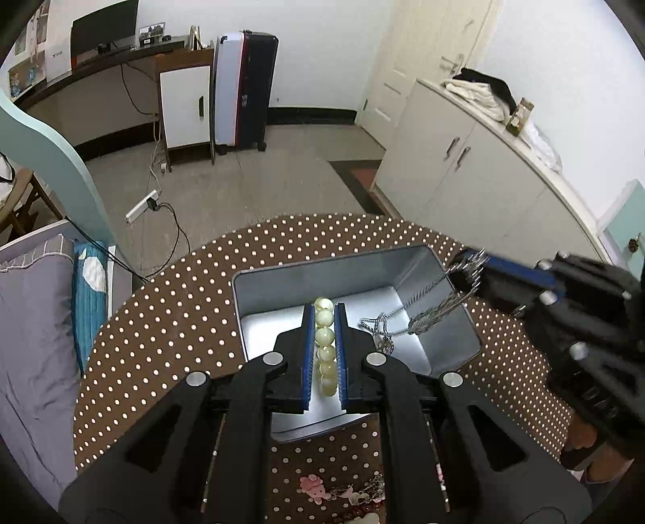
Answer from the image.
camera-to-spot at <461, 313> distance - 14.9 centimetres
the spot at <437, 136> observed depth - 94.8 centimetres
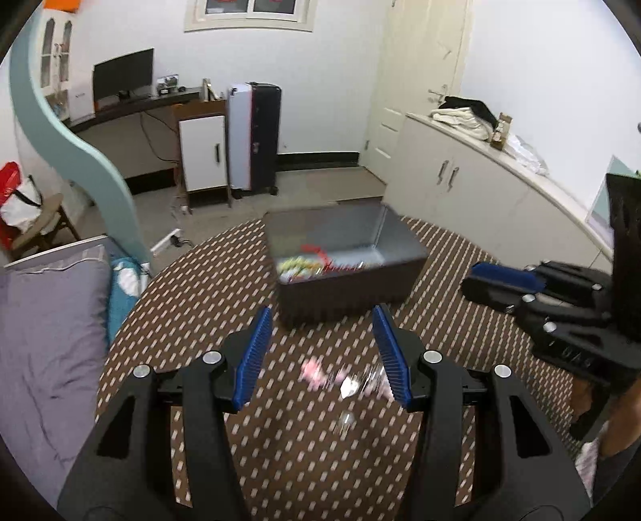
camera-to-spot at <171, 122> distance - 144.8 centimetres
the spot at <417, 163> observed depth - 115.0 centimetres
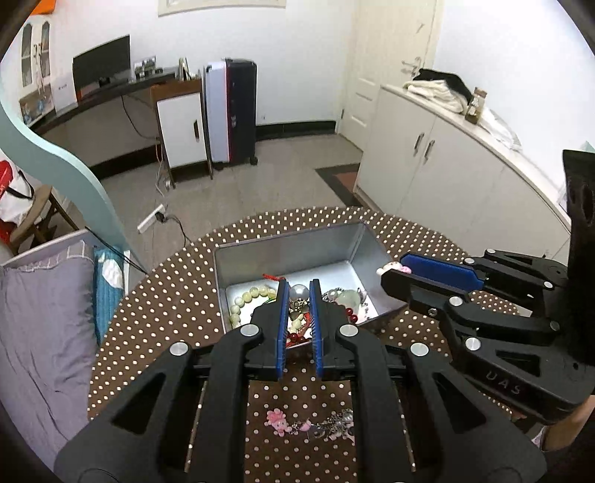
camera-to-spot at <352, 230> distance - 21.8 centimetres
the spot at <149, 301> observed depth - 19.8 centimetres
